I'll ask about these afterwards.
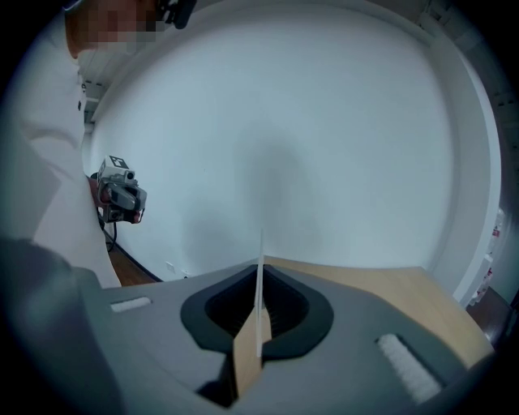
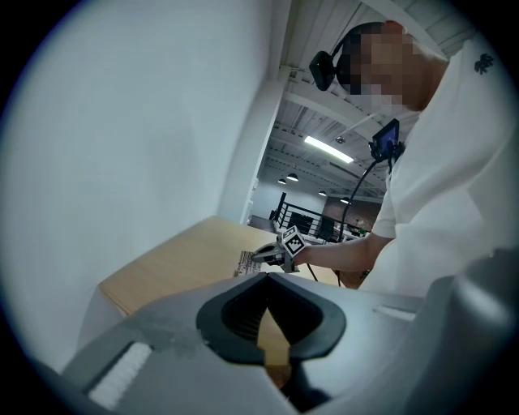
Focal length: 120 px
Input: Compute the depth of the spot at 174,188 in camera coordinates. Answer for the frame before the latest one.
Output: 25.7 in
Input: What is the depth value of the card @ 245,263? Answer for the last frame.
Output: 16.4 in
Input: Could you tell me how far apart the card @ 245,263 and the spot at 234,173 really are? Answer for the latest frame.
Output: 39.9 in
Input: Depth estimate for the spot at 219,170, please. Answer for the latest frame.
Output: 36.5 in
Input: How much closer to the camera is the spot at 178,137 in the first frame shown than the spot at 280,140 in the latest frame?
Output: 91.0 in
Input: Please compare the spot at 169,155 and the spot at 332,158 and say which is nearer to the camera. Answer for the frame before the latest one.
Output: the spot at 332,158
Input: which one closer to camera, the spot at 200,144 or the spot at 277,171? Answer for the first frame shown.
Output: the spot at 277,171
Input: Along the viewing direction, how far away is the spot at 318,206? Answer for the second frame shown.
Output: 147.7 in
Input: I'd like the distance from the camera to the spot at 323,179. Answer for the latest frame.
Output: 144.2 in
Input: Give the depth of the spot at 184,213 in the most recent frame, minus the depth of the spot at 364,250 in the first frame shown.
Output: 6.7 in
